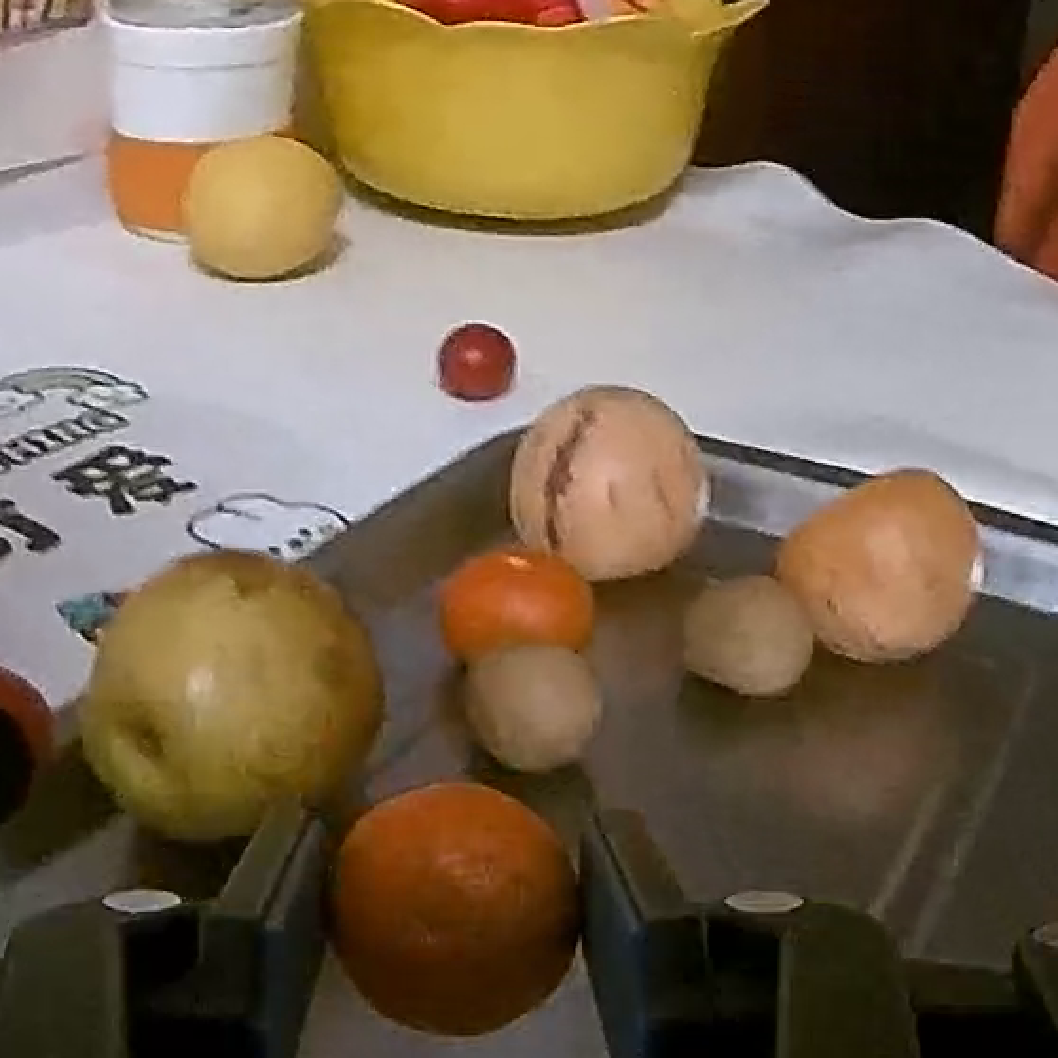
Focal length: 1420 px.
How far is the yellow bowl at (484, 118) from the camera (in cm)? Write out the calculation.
True size ~ 16.5 cm
Edge pixels: (322, 103), (703, 109)
Apparent size = sqrt((703 - 322)**2 + (109 - 103)**2) = 381 px
Depth = focal length * true size / apparent size = 1420 * 16.5 / 381 = 61.5 cm
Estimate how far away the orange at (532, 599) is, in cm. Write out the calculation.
True size ~ 3.3 cm
Edge pixels: (439, 609), (592, 593)
Apparent size = sqrt((592 - 439)**2 + (609 - 593)**2) = 154 px
Depth = focal length * true size / apparent size = 1420 * 3.3 / 154 = 30.4 cm
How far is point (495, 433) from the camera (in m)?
0.436
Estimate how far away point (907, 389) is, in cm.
48.8
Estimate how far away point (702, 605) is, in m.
0.310
